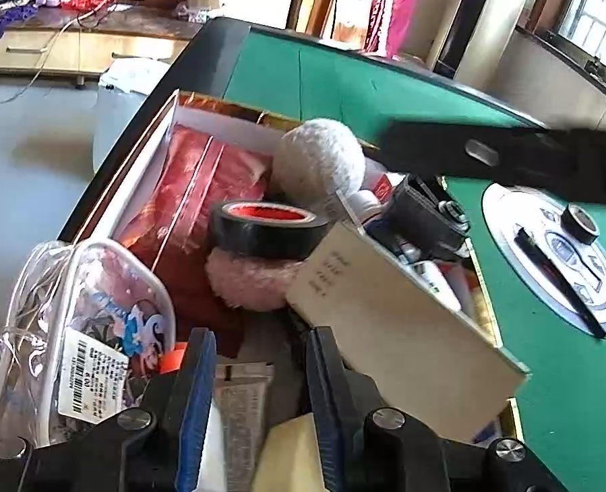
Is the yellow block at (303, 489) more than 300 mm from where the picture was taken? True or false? false
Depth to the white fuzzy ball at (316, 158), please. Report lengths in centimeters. 25.7
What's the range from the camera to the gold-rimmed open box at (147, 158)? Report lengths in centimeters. 23.1
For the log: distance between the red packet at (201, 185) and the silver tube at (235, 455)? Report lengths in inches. 6.0
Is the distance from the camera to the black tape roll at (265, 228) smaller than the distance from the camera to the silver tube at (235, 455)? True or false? false
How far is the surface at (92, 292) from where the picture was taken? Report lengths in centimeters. 13.6
